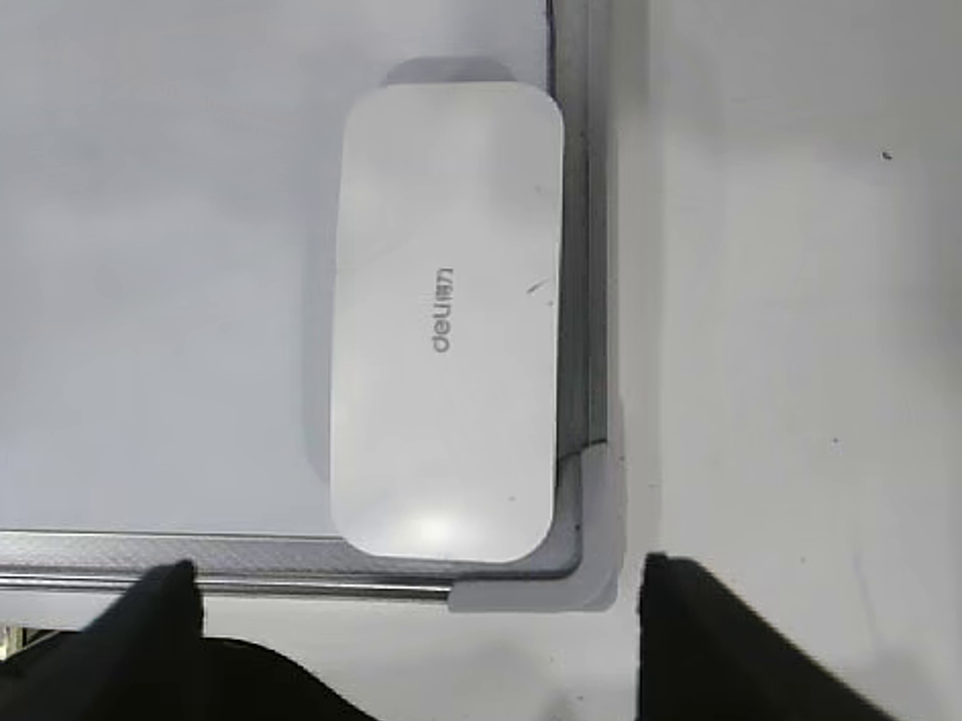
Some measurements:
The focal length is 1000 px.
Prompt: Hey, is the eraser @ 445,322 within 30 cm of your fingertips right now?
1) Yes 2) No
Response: 1

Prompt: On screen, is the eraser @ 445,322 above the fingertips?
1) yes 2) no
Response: 1

